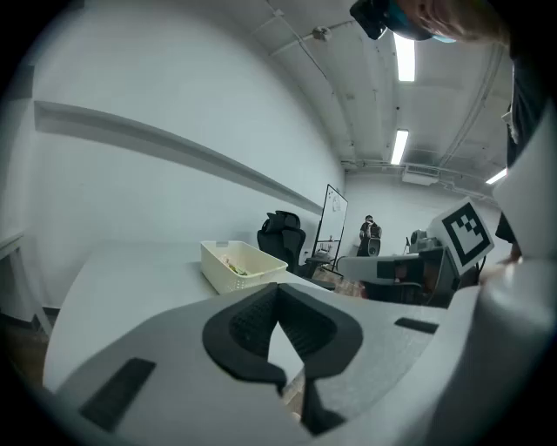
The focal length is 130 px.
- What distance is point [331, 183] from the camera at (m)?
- About 3.06 m.
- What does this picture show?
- It shows a wide-angle view over a white table in a bright room, with a black gripper in front and a pale bin on the table.
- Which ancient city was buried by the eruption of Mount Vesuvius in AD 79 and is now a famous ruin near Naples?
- The city was Pompeii.
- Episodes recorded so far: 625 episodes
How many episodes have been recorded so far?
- 625 episodes
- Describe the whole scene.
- A black gripper reaches over a white table that holds a pale cream bin with a few small items inside. Behind the table are a black office chair, a whiteboard on a stand and a white block with a black-and-white square marker. The room has white walls and long ceiling lights, and part of a person shows at the upper right.
